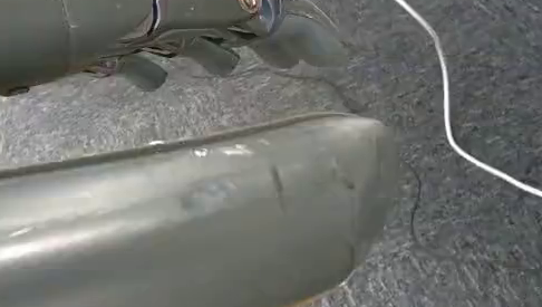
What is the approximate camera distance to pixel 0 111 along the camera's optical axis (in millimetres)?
994

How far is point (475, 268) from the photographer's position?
656 millimetres

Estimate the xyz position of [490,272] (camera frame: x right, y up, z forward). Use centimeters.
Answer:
(28.4, -15.7, 65.0)

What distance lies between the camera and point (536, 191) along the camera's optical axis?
70.2 centimetres

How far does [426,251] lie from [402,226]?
1.92 inches

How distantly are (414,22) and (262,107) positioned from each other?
1.077ft

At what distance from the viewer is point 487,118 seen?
0.781 metres

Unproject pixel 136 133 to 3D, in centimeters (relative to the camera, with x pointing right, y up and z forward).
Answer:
(-25.6, 3.8, 89.3)

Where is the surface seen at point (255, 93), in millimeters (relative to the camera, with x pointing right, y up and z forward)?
(-31, 111, 900)

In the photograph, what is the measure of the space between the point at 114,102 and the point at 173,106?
135mm

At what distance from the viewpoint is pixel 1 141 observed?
3.083 feet

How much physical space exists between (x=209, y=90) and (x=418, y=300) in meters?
0.525

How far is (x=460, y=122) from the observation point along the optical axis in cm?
78.7

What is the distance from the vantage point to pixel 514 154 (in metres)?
0.741

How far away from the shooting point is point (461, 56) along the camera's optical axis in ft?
2.823

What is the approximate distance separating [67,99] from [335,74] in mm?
550

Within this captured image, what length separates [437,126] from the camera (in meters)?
0.790
